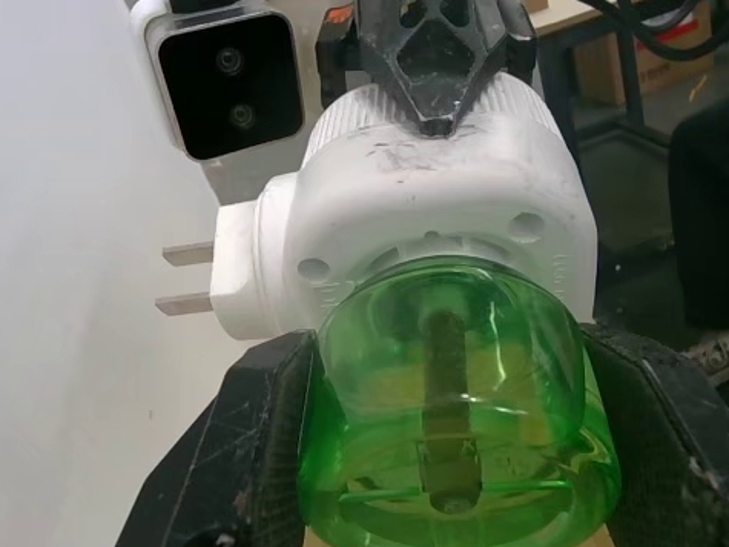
Is point (x=556, y=162) more in the foreground than the bottle at (x=448, y=401)? (yes/no)
no
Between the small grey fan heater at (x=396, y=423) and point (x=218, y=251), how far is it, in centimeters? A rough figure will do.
small grey fan heater not found
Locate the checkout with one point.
no checkout in this image
how about point (x=479, y=232), is it farther than 4 cm from the camera
(yes/no)
yes
